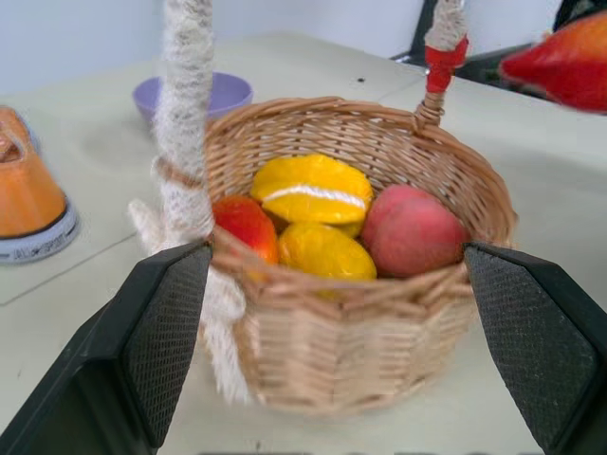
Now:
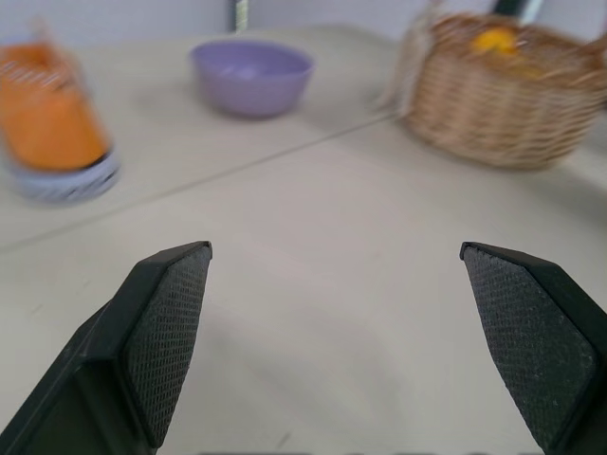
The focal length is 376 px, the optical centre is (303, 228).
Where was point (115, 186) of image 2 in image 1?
[76, 239]
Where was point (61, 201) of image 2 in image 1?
[26, 263]
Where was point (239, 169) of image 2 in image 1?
hidden
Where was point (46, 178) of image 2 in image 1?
[8, 245]
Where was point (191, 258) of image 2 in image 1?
on the gripper
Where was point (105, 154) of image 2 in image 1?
[62, 211]
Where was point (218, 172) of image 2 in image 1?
hidden
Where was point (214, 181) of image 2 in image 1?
hidden
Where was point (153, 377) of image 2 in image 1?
on the gripper
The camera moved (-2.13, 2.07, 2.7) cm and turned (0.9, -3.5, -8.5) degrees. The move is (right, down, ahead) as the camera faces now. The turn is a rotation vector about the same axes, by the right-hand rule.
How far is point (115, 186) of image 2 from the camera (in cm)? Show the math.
Match in image 1: (76, 239)
Lens distortion: small
Corrected for the turn = (76, 239) rotated by (-0.9, 3.5, 8.5) degrees = (107, 214)
Parallax in y = 214 − 186 = 28 px
Pixels from centre = 214 − 228 = -14 px
Depth = (focal length × move down − pixels from centre × move ahead) / parallax = (376 × 2.07 − (-14) × 2.7) / 28 = (778.32 − (-37.8)) / 28 = 816.12 / 28 = 29.1 cm
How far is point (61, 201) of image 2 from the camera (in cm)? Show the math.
Match in image 1: (26, 263)
Lens distortion: small
Corrected for the turn = (26, 263) rotated by (-0.9, 3.5, 8.5) degrees = (57, 229)
Parallax in y = 229 − 201 = 28 px
Pixels from centre = 229 − 228 = 1 px
Depth = (focal length × move down − pixels from centre × move ahead) / parallax = (376 × 2.07 − 1 × 2.7) / 28 = (778.32 − 2.7) / 28 = 775.62 / 28 = 27.7 cm
